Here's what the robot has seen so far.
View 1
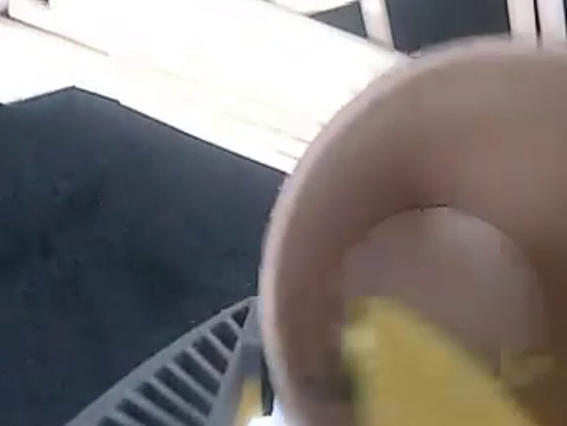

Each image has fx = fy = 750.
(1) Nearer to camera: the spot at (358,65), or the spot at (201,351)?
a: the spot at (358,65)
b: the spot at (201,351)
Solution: b: the spot at (201,351)
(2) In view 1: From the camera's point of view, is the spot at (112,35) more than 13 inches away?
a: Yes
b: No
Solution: b: No
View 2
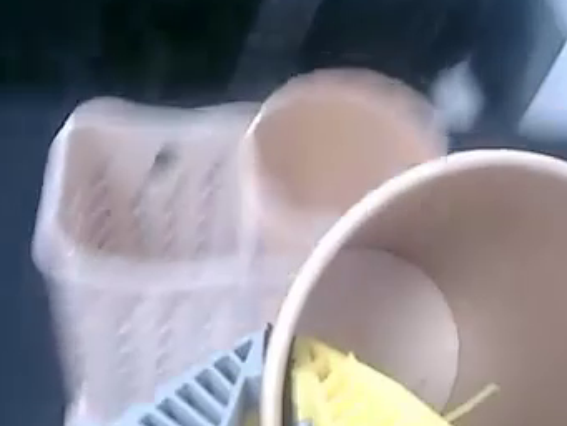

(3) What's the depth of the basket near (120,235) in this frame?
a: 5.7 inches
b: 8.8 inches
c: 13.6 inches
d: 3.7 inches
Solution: c: 13.6 inches
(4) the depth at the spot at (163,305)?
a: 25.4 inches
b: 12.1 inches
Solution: b: 12.1 inches
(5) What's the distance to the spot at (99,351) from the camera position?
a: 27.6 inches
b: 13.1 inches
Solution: b: 13.1 inches
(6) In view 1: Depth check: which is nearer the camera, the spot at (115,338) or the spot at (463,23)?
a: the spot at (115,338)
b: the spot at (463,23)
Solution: b: the spot at (463,23)
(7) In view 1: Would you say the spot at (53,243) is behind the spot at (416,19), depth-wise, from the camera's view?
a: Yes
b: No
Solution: a: Yes
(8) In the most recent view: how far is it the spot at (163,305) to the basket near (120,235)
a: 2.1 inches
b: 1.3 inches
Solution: a: 2.1 inches
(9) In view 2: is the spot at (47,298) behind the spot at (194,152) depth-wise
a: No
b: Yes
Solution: b: Yes
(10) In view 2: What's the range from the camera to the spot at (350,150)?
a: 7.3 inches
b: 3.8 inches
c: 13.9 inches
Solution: c: 13.9 inches
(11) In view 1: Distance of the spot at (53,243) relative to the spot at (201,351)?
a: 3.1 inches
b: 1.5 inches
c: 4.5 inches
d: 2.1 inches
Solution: c: 4.5 inches
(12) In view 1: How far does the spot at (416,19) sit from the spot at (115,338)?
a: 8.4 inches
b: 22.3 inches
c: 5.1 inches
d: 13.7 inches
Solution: c: 5.1 inches
